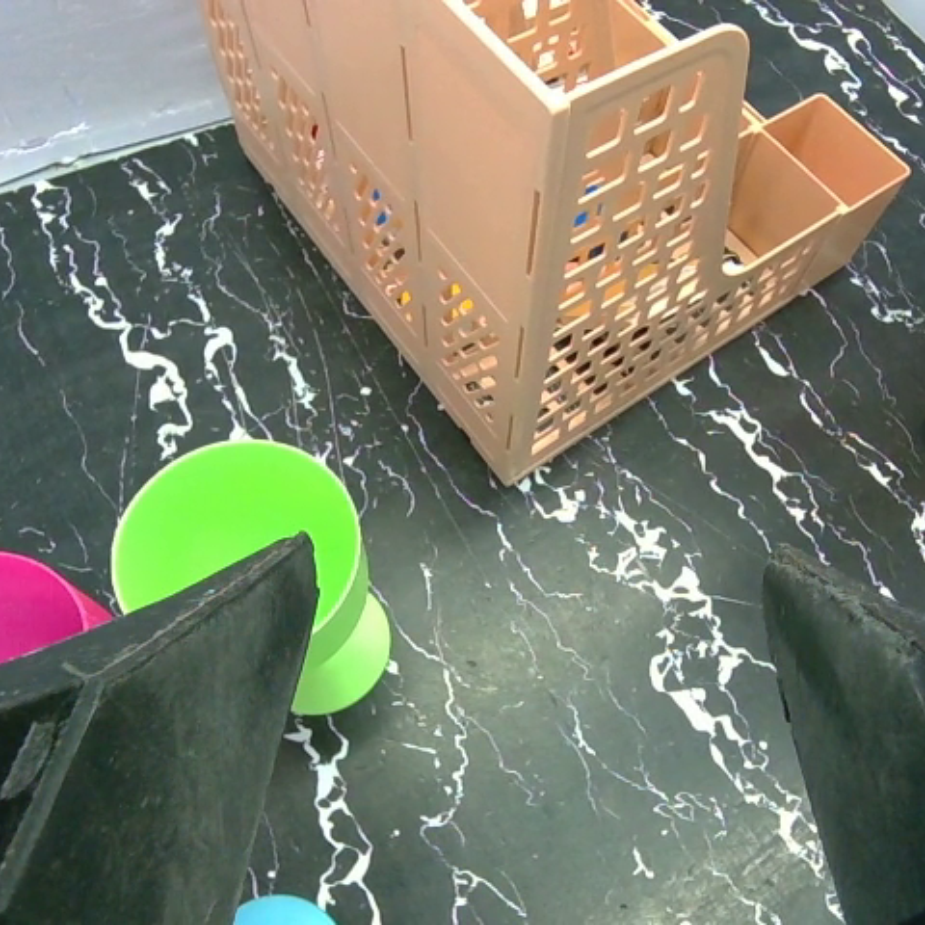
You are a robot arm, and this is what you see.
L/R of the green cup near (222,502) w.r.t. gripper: left
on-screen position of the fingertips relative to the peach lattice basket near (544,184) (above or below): below
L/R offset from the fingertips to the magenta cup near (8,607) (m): 0.19 left
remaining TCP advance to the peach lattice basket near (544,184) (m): 0.14
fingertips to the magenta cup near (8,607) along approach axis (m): 0.05
